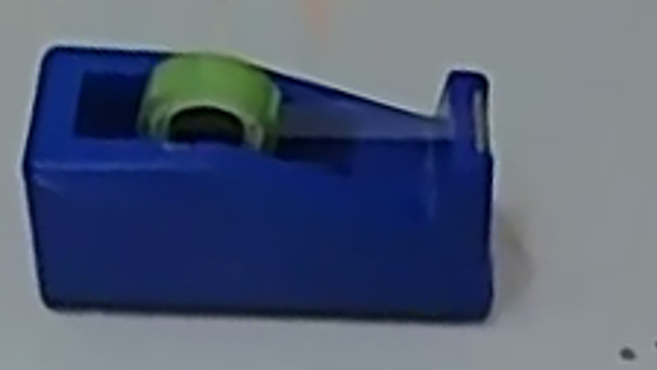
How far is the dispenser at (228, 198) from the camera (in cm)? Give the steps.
Edges: (22, 177), (491, 192)
Physical size ~ 15.4 cm
Size in the image = sqrt((491 - 22)**2 + (192 - 177)**2) = 469 px
Focal length ~ 1650 px
Distance = focal length * physical size / size in the image = 1650 * 15.4 / 469 = 54.2 cm
